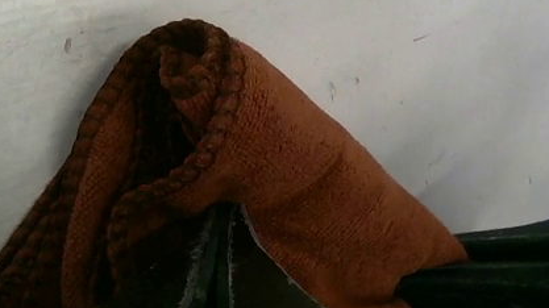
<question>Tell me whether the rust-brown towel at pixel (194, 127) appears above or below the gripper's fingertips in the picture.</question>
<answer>Above.</answer>
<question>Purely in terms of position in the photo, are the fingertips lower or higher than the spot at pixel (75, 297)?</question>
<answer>Higher.</answer>
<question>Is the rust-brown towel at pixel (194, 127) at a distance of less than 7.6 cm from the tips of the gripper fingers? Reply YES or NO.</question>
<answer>YES.</answer>
